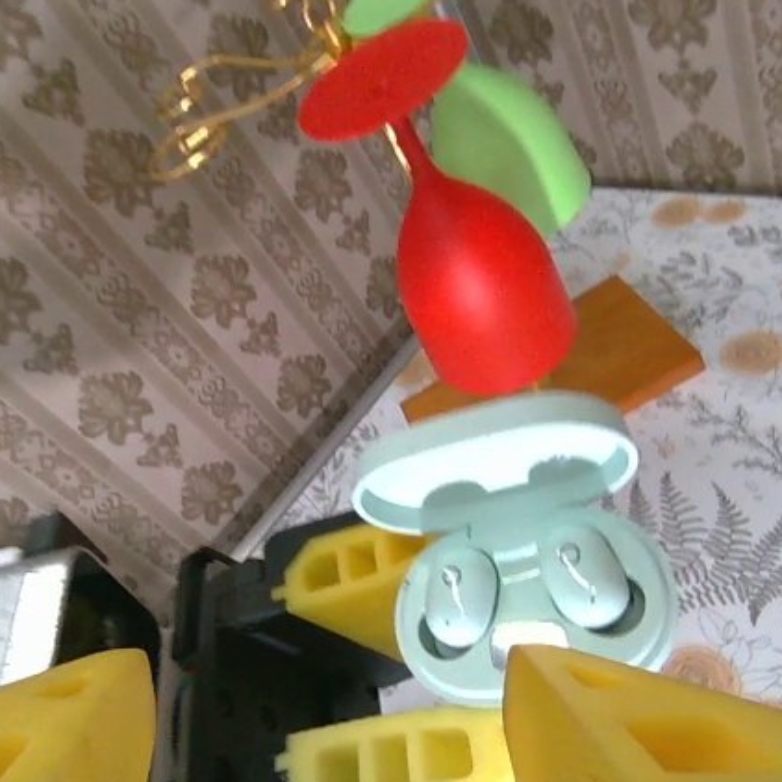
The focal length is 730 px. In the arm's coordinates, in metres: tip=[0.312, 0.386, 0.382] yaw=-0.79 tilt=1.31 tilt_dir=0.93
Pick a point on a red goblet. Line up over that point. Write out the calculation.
Red goblet: at (473, 297)
Going straight down, the gripper lands: below the picture
Gap right in the picture ≈ 0.012 m
Gap up in the picture ≈ 0.242 m
Picture right, in the arm's axes = (cos(yaw), sin(yaw)) = (cos(-0.79), sin(-0.79)) = (0.704, -0.710)
Picture up, in the arm's axes = (-sin(yaw), cos(yaw)) = (0.710, 0.704)
Move = gap right · picture right + gap up · picture up = 0.012 · (0.704, -0.710) + 0.242 · (0.710, 0.704) = (0.180, 0.162) m
Goal = tip + move = (0.312, 0.386) + (0.180, 0.162) = (0.492, 0.548) m
Length of the move = √(0.180² + 0.162²) = 0.242 m
Lined up already (within 0.02 m)? 0.242 ≥ 0.02, so no
